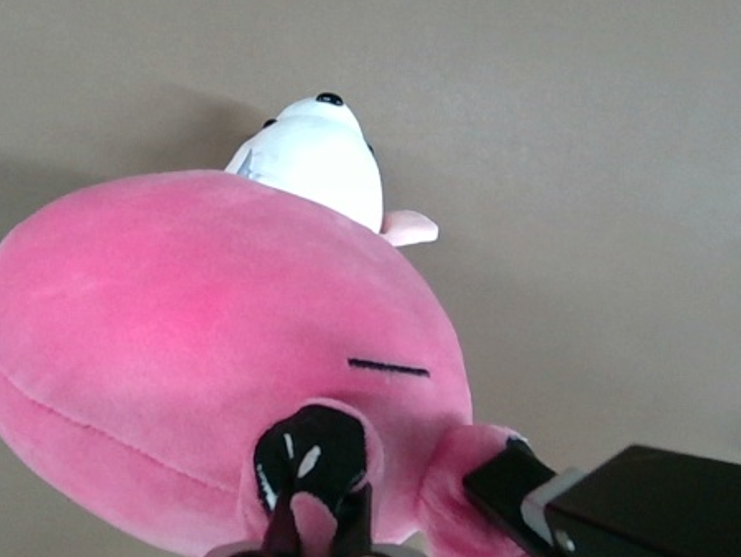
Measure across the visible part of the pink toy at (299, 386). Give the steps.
Real size: about 12.1 cm
Edge pixels: (174, 550), (401, 255)
Size in pixels = sqrt((401 - 174)^2 + (550 - 255)^2) = 372 px
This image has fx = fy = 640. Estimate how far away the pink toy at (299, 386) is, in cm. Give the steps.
Depth = focal length * real size / size in pixels = 640 * 12.1 / 372 = 20.8 cm
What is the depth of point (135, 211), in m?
0.221
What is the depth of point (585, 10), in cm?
54.2
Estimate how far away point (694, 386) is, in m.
0.698
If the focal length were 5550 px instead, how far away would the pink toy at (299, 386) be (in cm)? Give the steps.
Depth = focal length * real size / size in pixels = 5550 * 12.1 / 372 = 180.5 cm
